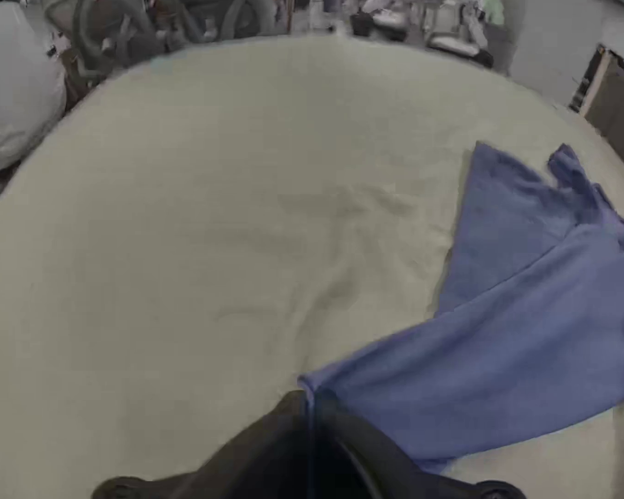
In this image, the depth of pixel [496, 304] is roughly 6in.
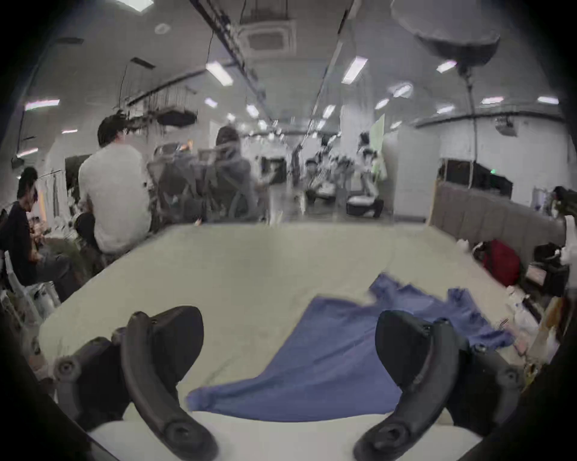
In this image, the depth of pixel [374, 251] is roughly 28in.
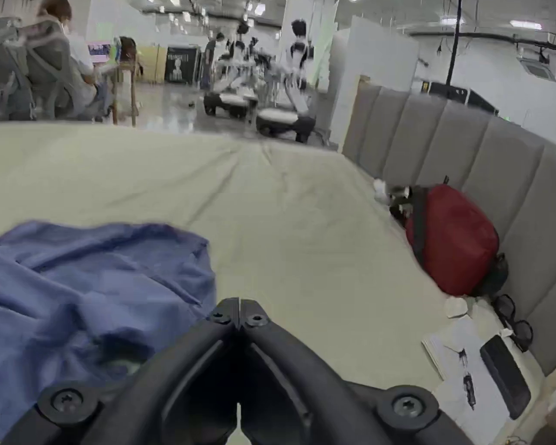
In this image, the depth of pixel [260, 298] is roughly 13in.
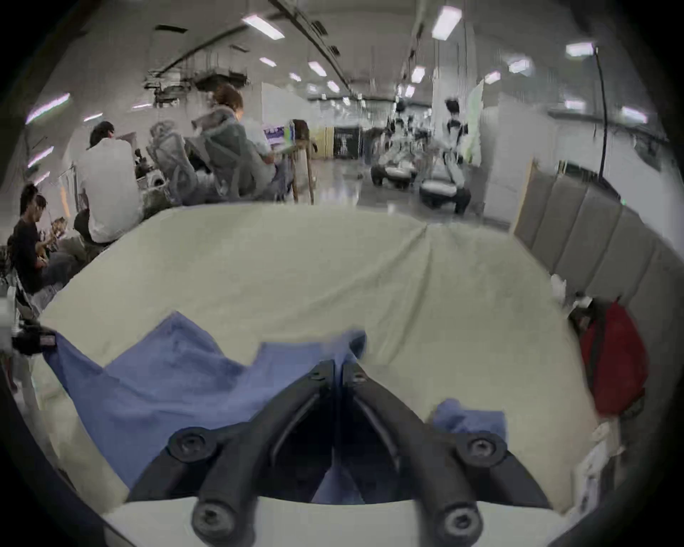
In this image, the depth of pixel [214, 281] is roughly 16in.
